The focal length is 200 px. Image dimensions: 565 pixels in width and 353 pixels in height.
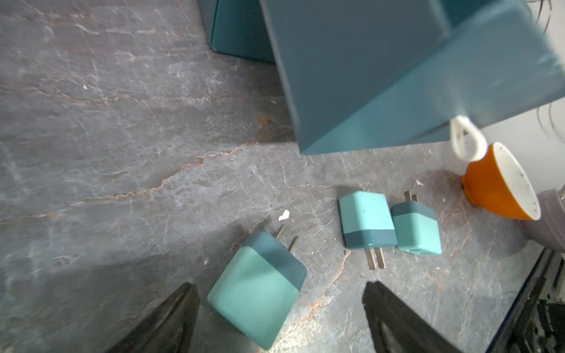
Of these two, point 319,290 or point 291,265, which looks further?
point 319,290

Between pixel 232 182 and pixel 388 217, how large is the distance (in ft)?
0.457

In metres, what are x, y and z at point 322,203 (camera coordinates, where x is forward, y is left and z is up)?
(0.182, -0.039, -0.021)

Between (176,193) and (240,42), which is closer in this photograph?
(176,193)

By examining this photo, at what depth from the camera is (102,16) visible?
14.3cm

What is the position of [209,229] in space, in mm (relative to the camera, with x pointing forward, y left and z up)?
(130, 47, -31)

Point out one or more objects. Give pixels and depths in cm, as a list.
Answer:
- orange cup (489,186): 29.0 cm

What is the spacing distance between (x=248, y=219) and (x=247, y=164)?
0.135 feet

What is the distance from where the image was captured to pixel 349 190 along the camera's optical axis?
20.4 centimetres

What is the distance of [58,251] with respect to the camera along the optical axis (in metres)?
0.095

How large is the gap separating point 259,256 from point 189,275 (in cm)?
4.4

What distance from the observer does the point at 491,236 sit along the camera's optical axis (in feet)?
1.066

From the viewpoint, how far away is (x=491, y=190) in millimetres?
289

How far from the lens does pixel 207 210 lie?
13.3cm

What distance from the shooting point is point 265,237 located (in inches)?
4.65

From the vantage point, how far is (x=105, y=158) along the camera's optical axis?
0.116m

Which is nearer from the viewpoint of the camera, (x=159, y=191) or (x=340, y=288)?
(x=159, y=191)
